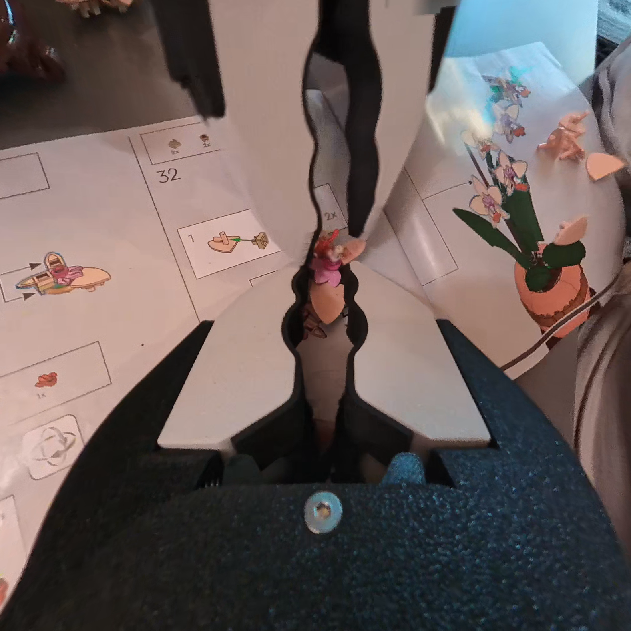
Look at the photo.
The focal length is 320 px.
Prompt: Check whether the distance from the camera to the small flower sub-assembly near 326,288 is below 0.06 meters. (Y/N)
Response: N

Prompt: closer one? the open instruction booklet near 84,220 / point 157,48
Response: The open instruction booklet near 84,220

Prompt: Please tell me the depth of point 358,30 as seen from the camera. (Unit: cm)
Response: 8.5 centimeters

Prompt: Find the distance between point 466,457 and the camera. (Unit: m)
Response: 0.062 meters

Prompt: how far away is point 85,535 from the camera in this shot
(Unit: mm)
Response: 56 millimeters

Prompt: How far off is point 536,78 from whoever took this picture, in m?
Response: 0.203 meters

